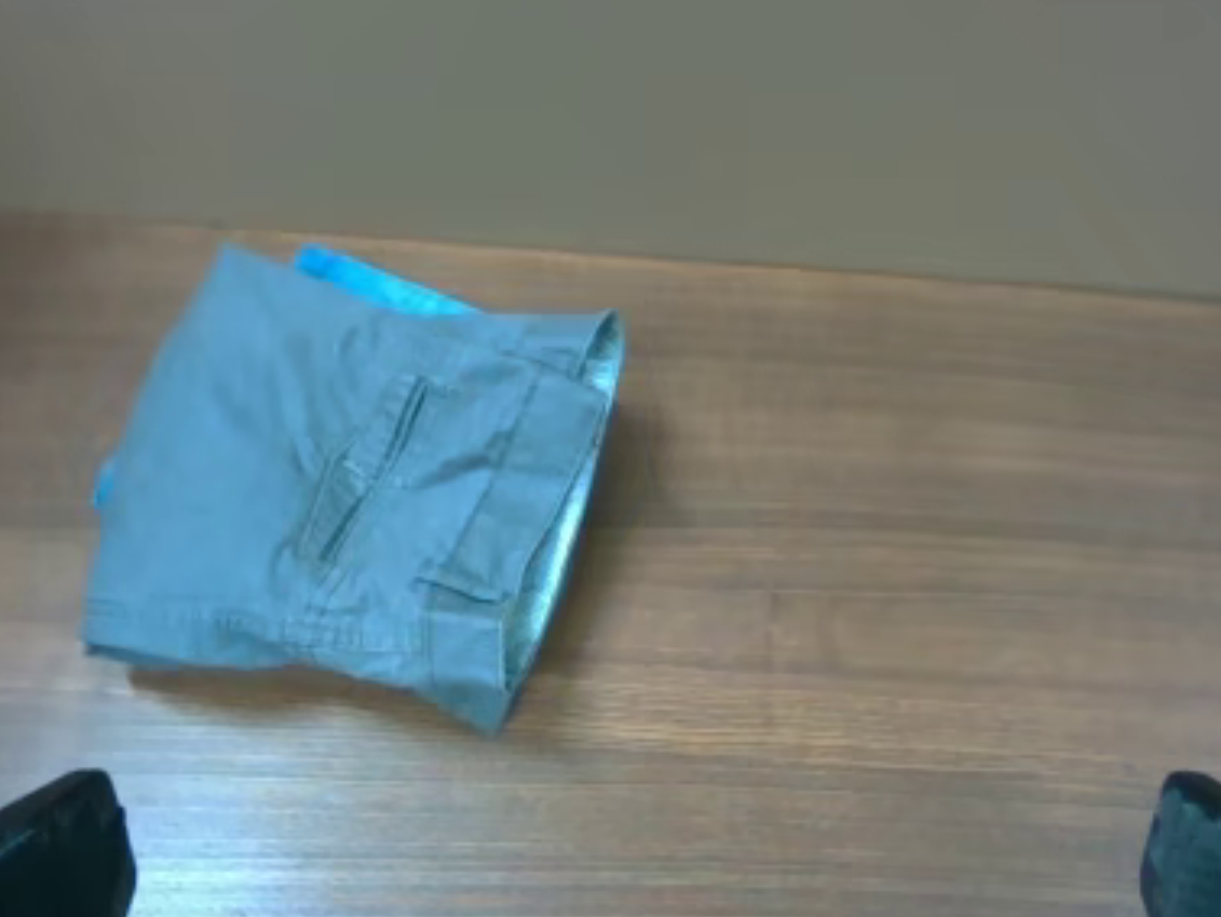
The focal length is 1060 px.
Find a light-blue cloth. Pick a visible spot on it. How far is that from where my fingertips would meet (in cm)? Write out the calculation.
Where the fingertips would meet: pixel (637, 825), depth ≈ 9.5 cm
Light-blue cloth: pixel (344, 477), depth ≈ 57.3 cm
Ahead = object depth - fingertip depth = 57.3 - 9.5 = 47.8 cm
Right of the fingertips ≈ -16.4 cm
Down from the fingertips ≈ -2.0 cm
Distance = sqrt(ahead^2 + right^2 + down^2) = sqrt(47.8^2 + (-16.4)^2 + (-2.0)^2) = 50.6 cm
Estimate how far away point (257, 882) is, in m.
0.512
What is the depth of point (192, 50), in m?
0.664
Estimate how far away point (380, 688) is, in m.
0.576
